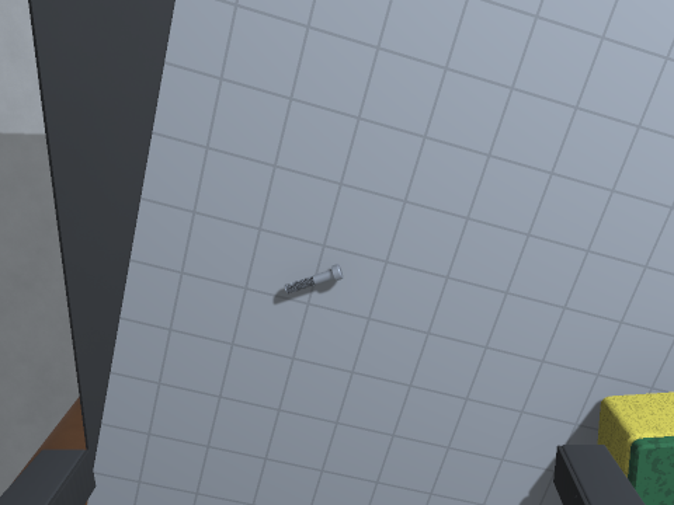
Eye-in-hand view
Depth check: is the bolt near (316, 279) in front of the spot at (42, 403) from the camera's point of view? yes
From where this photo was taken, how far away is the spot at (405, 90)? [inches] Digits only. 8.7
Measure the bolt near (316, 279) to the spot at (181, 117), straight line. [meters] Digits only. 0.077
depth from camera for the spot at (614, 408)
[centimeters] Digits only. 24.9
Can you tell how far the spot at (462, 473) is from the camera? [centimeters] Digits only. 27.3
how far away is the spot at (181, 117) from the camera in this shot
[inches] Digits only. 8.9
